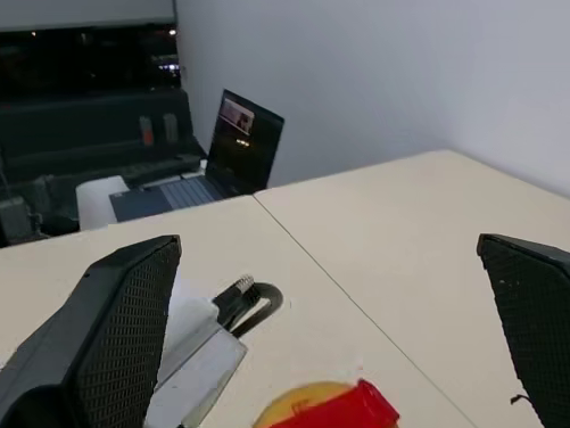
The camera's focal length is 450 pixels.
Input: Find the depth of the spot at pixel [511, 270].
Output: Approximately 9.0 cm
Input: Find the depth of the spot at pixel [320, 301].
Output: Approximately 46.1 cm
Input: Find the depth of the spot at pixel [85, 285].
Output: Approximately 7.2 cm
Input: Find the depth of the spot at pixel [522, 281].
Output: Approximately 8.6 cm
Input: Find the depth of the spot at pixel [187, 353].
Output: Approximately 13.2 cm
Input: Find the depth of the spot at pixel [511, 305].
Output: Approximately 9.0 cm
